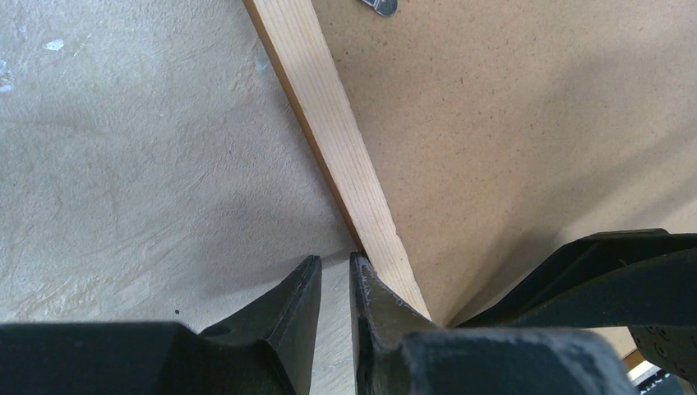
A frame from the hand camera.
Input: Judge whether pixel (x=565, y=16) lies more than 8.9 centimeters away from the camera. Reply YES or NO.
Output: YES.
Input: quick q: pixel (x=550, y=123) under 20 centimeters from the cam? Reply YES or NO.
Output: YES.
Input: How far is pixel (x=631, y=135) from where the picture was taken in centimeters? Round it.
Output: Roughly 19 centimeters.
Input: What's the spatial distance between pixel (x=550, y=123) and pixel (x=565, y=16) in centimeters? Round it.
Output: Roughly 5 centimeters.
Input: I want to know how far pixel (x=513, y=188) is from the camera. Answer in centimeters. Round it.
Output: Roughly 17 centimeters.
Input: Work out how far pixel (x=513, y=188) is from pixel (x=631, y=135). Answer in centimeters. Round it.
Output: Roughly 8 centimeters.
